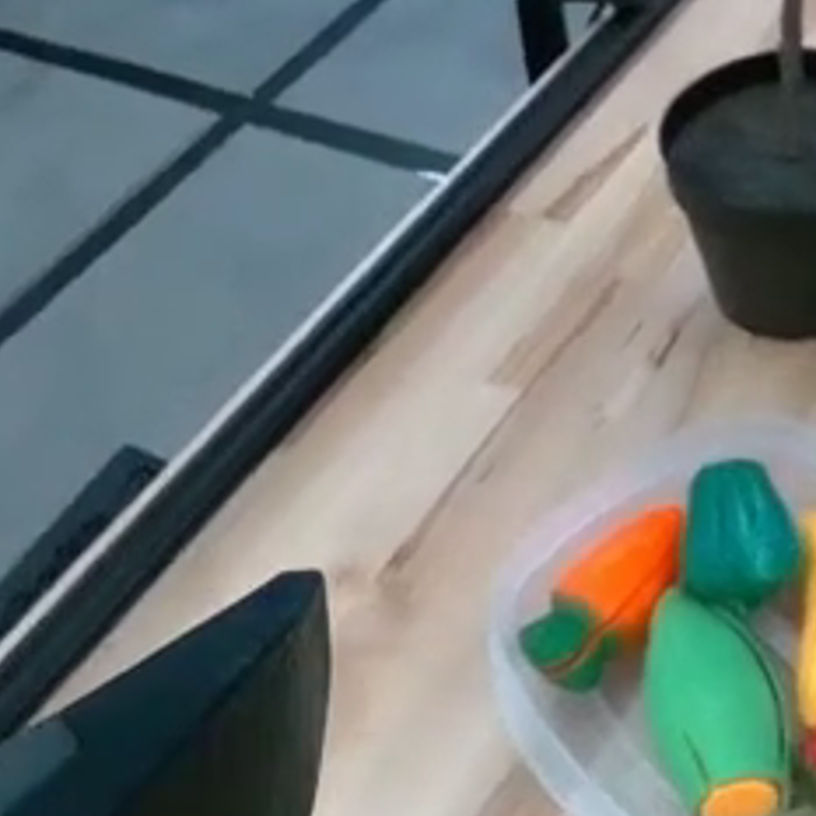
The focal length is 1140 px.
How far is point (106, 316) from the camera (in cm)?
198.1
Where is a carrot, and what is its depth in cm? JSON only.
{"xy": [611, 583], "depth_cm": 44.3}
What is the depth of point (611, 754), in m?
0.435
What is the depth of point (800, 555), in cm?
43.8
